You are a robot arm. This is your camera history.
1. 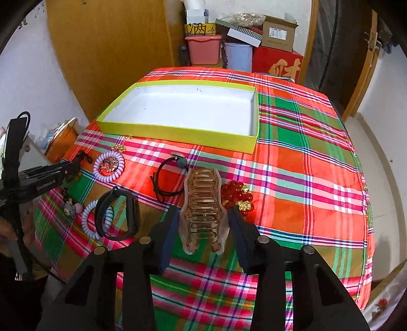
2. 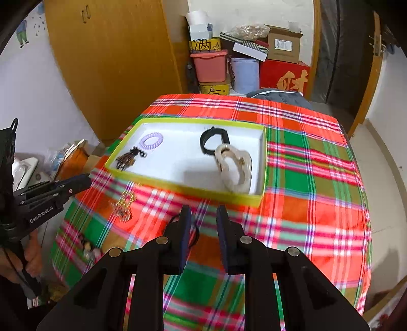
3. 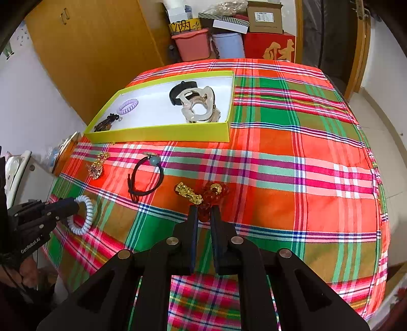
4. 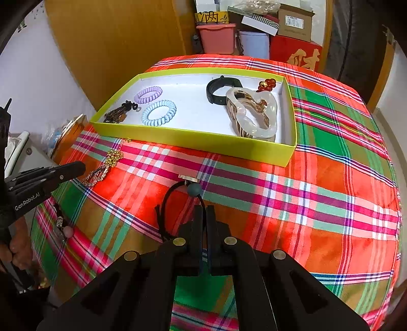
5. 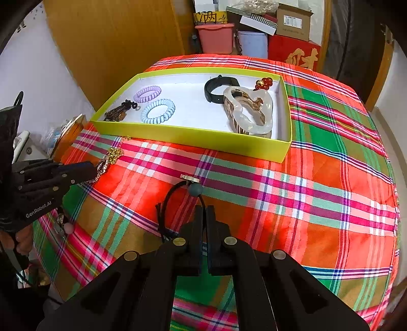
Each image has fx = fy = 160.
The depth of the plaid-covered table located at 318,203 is 12.1 centimetres.
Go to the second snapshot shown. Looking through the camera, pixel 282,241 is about 17.5 centimetres away.
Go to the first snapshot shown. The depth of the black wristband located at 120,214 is 17.2 centimetres.
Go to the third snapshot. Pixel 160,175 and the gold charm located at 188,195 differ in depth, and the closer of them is the gold charm located at 188,195.
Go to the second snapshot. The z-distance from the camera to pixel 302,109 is 34.8 centimetres.
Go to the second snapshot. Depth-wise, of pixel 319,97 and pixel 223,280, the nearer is pixel 223,280.
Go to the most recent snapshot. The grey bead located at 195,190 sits 13.6 centimetres from the camera.
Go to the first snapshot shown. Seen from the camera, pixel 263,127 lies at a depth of 24.4 centimetres.
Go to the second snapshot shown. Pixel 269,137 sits 29.6 centimetres from the camera.
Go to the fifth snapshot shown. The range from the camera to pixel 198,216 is 10.3 centimetres.
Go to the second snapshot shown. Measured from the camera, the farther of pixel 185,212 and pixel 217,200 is pixel 217,200.
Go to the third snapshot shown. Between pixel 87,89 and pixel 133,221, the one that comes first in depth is pixel 133,221.
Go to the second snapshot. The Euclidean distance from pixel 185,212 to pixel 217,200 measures 12.2 centimetres.
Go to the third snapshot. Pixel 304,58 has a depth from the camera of 105.8 centimetres.
